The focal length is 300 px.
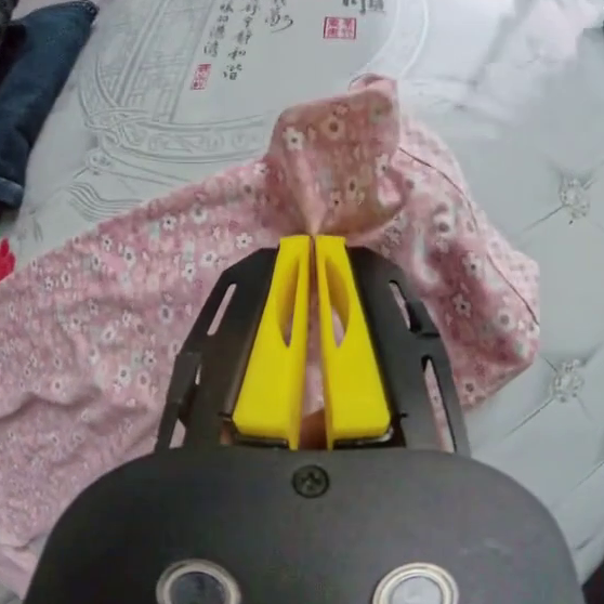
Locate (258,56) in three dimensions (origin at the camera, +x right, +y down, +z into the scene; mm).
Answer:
(-38, -205, 199)

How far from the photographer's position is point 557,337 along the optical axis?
18.9 cm

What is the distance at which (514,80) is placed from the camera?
7.06 inches

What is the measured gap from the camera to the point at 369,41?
0.190 m

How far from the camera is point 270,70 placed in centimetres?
19.9

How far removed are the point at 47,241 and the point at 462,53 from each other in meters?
0.424

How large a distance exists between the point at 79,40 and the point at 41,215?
8.22 inches

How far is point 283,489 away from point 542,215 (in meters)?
0.253

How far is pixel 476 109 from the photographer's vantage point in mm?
186

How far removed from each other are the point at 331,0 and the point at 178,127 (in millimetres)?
191

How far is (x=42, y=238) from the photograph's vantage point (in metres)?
0.225

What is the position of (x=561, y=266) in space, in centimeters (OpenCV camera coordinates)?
(20.4, -1.8, 18.6)

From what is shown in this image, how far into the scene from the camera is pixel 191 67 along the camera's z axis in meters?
0.205

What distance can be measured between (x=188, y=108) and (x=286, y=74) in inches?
3.43

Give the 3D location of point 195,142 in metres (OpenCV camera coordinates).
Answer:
(-0.085, -0.123, 0.207)

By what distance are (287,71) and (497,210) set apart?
7.83 inches

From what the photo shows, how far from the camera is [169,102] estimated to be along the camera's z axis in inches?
8.19

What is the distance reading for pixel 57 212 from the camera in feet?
0.729
